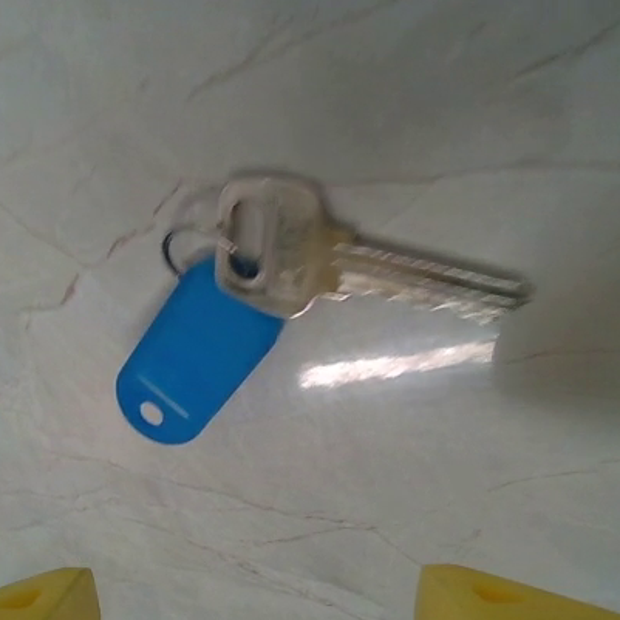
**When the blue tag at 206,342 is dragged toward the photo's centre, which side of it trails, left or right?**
Left

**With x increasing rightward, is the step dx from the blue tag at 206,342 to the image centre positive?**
Yes

